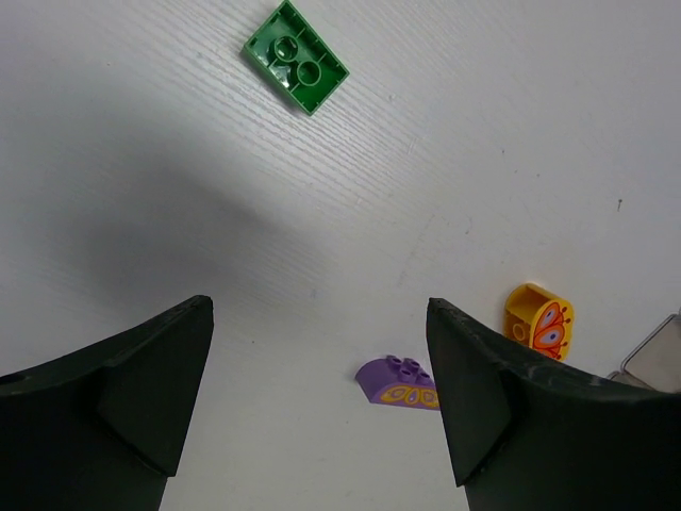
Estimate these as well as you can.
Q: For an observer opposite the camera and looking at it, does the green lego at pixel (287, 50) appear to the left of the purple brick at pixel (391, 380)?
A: No.
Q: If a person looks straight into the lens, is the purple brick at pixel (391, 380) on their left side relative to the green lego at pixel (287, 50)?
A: Yes.
